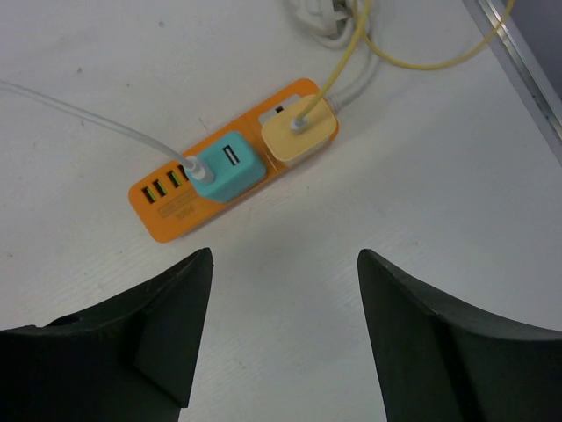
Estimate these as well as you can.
Operator: Which direction, left or right, do you sweep the socket at (169, 214) to get it closer to the gripper, as the camera sees it?
Robot: right
Operator: Which way should the camera pan to push the socket at (169, 214) further from the centre of the view, right or left?
Robot: right
